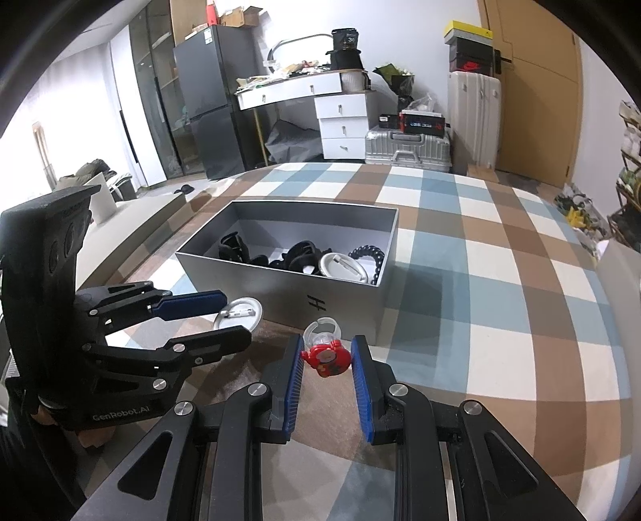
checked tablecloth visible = Yes.
